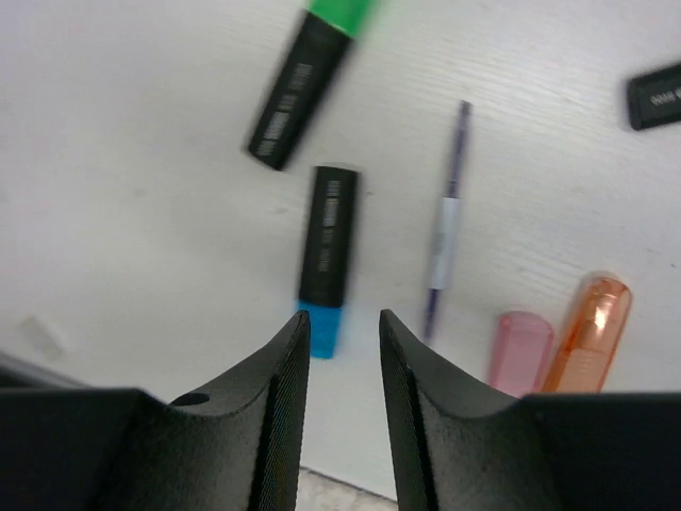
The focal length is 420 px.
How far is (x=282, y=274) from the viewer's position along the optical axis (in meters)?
0.24

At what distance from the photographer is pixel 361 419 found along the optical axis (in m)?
0.26

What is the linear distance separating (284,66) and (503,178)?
11.9 centimetres

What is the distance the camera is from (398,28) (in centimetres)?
19.7

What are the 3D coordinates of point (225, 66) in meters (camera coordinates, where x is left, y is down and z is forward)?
(0.064, -0.101, 0.215)

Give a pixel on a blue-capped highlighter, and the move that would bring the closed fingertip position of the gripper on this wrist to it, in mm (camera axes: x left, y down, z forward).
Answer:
(328, 240), offset (9, -29, 67)

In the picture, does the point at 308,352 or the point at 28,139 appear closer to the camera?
the point at 308,352

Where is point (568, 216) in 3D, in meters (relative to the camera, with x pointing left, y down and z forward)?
(-0.109, -0.023, 0.207)

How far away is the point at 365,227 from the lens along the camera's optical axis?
225mm

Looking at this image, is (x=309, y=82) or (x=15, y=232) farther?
(x=15, y=232)

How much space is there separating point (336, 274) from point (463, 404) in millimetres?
152

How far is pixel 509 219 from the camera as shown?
0.21 m

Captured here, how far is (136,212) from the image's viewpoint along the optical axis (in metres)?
0.25

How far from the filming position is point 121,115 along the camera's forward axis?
0.758 ft

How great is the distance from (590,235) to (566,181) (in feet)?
0.10

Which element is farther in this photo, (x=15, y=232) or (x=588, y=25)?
(x=15, y=232)

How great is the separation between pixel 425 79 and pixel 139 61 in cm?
15.1

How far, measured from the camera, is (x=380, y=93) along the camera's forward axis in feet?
0.68
